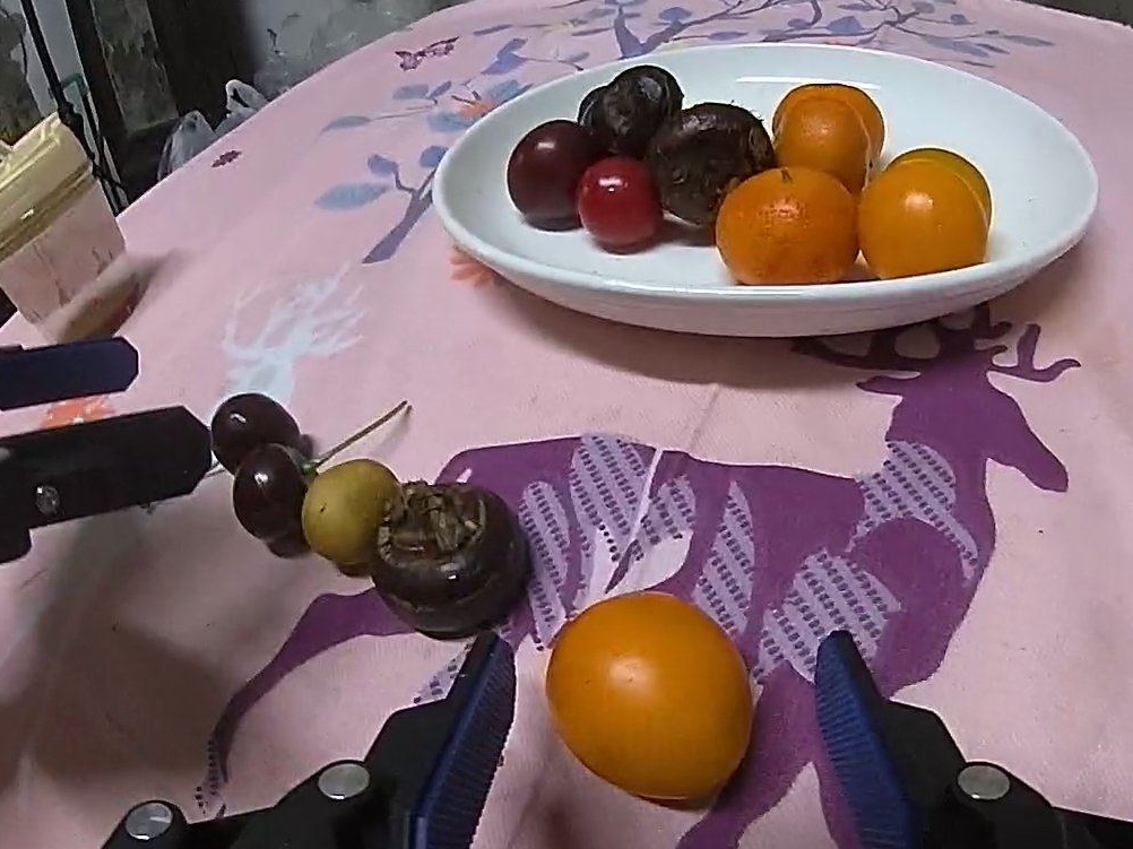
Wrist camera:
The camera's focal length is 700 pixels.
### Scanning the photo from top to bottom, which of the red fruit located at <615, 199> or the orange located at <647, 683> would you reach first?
The red fruit.

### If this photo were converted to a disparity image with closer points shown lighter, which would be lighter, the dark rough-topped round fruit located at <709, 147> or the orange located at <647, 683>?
The orange.

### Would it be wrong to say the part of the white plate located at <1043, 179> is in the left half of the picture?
Yes.

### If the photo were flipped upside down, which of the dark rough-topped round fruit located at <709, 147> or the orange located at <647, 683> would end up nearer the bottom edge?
The dark rough-topped round fruit.

